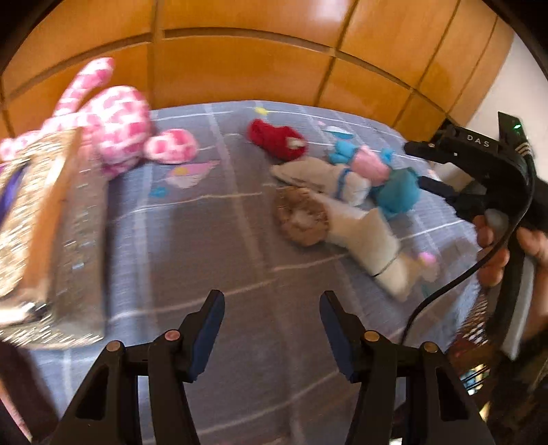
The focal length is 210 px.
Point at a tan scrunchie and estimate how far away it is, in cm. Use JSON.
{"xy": [301, 217], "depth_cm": 21.5}
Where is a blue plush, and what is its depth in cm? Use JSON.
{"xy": [396, 196], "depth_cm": 25.4}
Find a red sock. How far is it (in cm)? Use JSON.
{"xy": [271, 138], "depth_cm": 26.8}
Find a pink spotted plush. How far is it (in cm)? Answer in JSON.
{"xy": [115, 119], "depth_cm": 13.4}
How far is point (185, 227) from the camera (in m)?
0.194
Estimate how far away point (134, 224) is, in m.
0.181
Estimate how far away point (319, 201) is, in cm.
20.9
